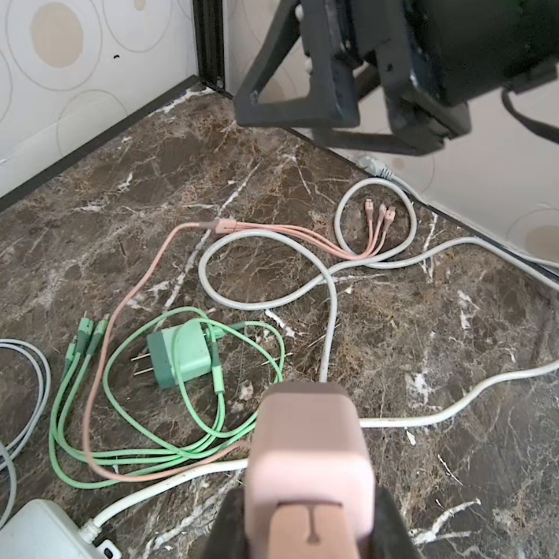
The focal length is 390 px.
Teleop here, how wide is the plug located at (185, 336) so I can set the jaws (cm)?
4.7

